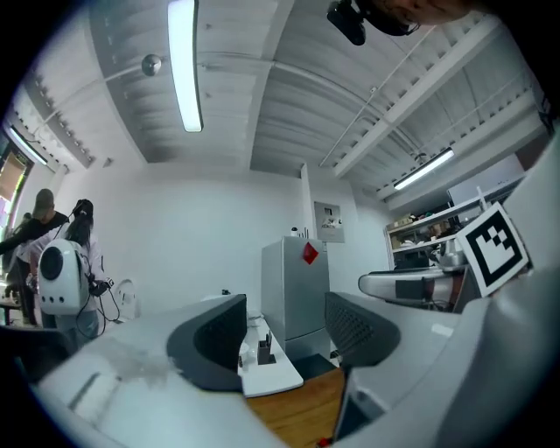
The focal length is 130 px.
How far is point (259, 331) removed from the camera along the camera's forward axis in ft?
2.715

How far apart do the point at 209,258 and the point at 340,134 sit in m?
2.219

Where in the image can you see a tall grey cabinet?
[292, 281]

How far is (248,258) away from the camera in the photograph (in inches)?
57.34

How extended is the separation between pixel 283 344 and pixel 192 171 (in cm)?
221.5

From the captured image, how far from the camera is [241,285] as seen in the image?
134.2 cm

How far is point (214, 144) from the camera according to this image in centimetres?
155.4

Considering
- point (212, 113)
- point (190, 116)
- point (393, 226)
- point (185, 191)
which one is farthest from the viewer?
point (393, 226)

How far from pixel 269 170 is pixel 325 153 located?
0.875m

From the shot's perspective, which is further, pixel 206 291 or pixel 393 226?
pixel 393 226

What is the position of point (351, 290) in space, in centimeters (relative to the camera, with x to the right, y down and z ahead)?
(90.6, 84.6, 151.9)

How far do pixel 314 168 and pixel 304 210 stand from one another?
725 mm

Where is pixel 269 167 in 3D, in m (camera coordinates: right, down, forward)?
(-0.191, -0.911, 1.959)

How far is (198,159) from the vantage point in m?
1.640

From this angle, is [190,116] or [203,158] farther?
[203,158]

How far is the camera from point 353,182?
2.419m

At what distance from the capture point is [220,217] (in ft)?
4.921

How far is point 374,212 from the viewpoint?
2465 mm
